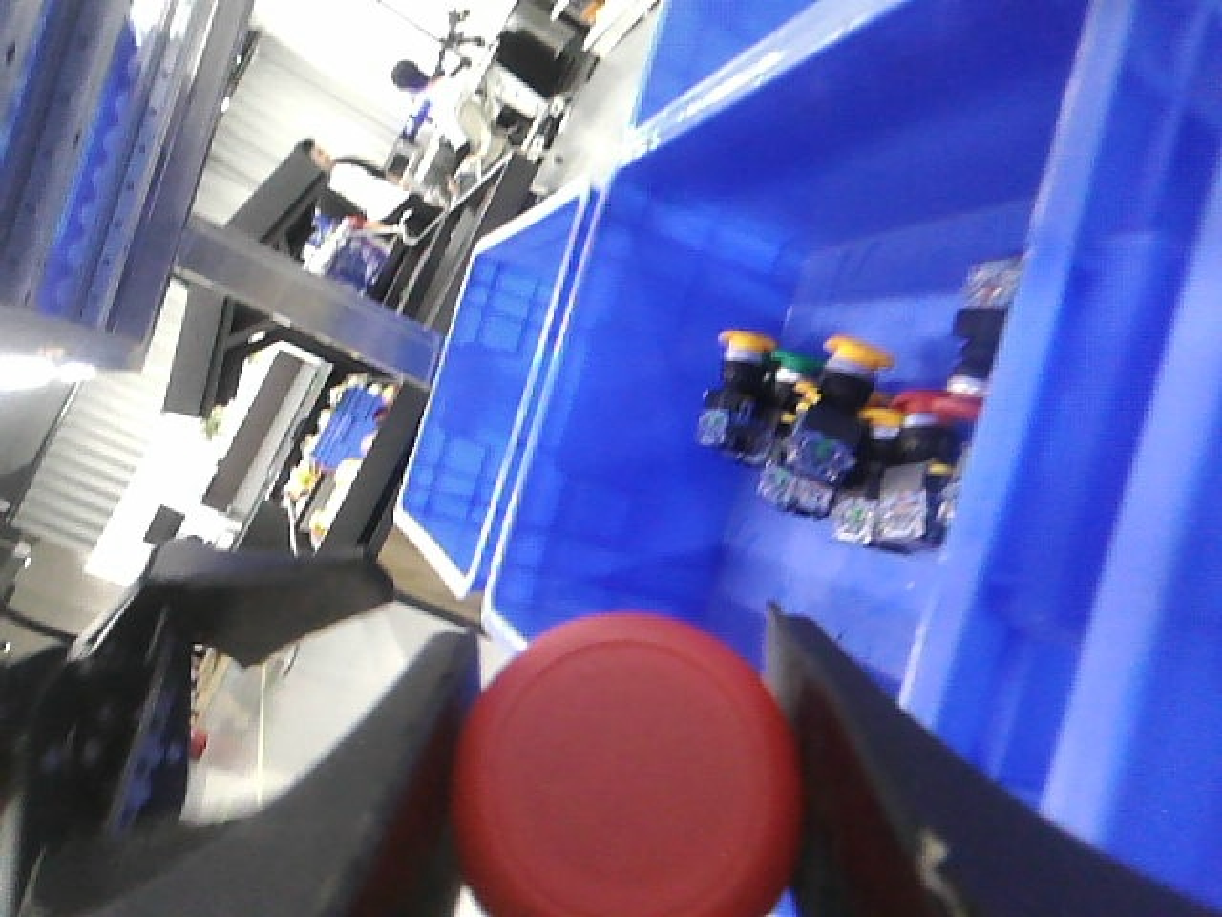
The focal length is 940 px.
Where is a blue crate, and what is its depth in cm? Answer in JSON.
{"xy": [520, 277], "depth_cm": 108.2}
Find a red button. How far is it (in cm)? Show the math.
Position in the image: (631, 784)
Edge pixels: (457, 765), (797, 765)
Apparent size = 797 - 457 = 340 px
Physical size ≈ 3.5 cm
Distance = focal length * physical size / apparent size = 940 * 3.5 / 340 = 9.7 cm
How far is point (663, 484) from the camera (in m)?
0.659
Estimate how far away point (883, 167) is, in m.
0.502
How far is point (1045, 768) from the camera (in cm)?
25.1
